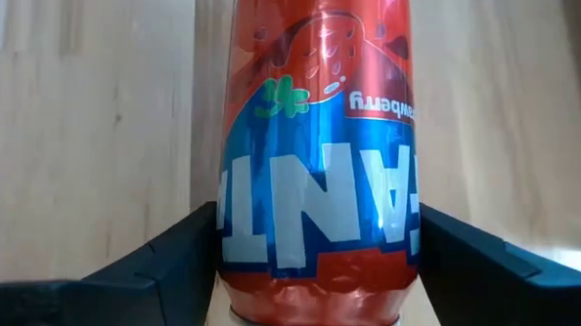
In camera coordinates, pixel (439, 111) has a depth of 0.15 metres.
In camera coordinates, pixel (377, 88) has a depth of 0.08 metres.
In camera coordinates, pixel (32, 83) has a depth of 0.12 metres.
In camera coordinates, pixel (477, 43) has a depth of 0.16 metres.
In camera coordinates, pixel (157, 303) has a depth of 0.06 metres.
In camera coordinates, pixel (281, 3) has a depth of 0.08 metres.
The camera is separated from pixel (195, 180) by 0.13 metres.
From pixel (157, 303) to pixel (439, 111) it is 0.14 metres.
